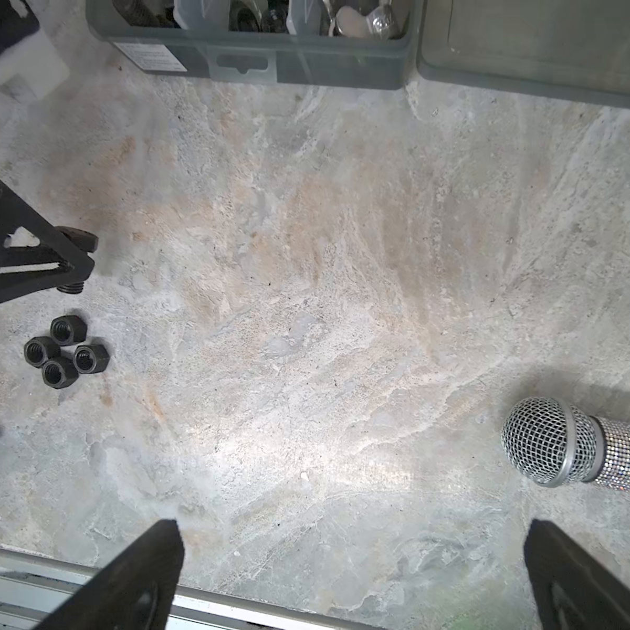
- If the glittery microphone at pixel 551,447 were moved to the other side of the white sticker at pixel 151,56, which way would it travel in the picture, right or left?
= left
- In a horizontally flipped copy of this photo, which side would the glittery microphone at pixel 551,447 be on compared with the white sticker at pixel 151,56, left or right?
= left
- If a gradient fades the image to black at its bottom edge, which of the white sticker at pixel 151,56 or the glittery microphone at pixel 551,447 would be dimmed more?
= the glittery microphone
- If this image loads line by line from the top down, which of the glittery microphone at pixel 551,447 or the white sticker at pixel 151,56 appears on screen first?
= the white sticker
